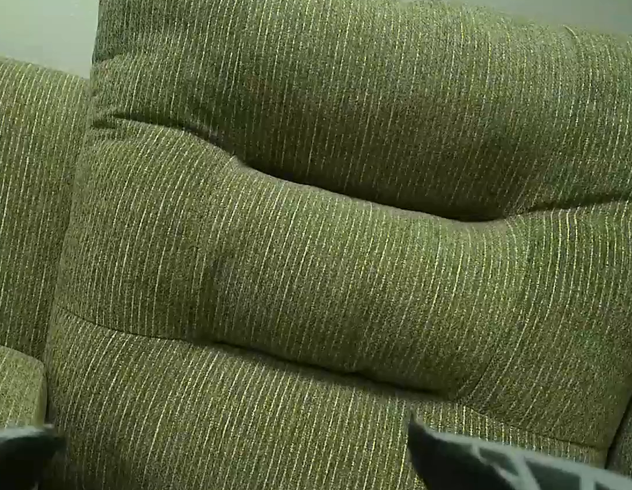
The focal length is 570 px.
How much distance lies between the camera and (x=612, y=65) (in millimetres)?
621

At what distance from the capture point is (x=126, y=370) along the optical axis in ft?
1.830

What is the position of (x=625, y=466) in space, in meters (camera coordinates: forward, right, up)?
(0.562, 0.320, -0.221)

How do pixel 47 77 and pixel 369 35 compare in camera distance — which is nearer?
pixel 369 35

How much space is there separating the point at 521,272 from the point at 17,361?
0.510m

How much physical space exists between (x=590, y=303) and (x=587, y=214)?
0.321 ft

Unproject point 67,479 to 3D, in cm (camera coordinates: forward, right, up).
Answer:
(54.7, -26.0, -24.9)

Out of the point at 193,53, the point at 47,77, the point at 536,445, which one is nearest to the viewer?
the point at 536,445

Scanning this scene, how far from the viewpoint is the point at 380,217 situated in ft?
2.017

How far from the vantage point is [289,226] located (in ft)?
1.926

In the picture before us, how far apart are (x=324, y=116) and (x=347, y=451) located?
346mm

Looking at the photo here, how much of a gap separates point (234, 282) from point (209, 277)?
27mm

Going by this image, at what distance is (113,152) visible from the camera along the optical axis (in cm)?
59.9

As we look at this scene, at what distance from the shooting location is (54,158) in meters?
0.665

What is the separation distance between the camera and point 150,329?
576 mm

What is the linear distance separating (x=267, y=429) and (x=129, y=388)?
0.490ft

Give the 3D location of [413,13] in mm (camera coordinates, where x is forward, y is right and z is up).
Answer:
(622, 108, 250)

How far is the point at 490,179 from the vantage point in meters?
0.631

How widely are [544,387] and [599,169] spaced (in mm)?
231

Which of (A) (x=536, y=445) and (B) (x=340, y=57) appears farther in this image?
(B) (x=340, y=57)

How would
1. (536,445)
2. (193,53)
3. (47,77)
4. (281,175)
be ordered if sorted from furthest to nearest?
(47,77), (281,175), (193,53), (536,445)

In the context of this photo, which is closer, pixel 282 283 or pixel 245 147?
pixel 282 283

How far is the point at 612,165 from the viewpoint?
598mm
